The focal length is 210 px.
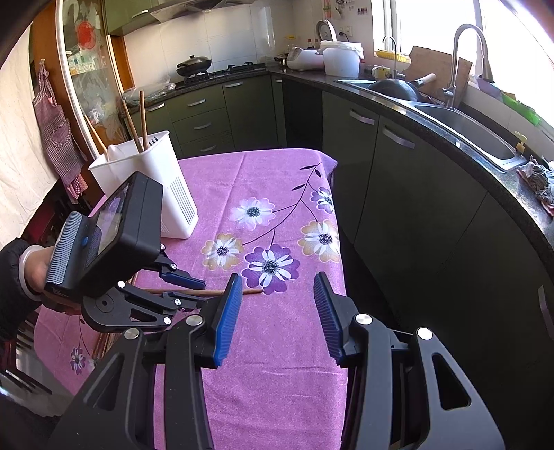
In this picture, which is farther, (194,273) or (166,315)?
(194,273)

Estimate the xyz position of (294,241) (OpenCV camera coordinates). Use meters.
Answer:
(0.027, 0.018, 0.291)

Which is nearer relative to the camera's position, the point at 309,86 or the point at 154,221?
the point at 154,221

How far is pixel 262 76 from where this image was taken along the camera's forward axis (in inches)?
54.95

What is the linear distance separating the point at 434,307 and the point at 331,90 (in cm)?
89.1

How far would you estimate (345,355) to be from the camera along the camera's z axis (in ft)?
0.21

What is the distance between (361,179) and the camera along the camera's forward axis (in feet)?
2.56

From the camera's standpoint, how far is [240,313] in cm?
22.8

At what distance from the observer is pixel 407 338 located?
0.219ft

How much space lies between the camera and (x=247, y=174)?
418 mm

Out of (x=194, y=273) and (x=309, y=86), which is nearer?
(x=194, y=273)

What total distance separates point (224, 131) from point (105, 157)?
5.250 feet

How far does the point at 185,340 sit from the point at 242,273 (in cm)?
19.9

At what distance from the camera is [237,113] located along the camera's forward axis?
1.58 metres

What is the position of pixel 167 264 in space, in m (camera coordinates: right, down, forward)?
(-0.120, 0.041, 0.214)

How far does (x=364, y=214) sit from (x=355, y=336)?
843 mm

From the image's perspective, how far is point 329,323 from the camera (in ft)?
0.28
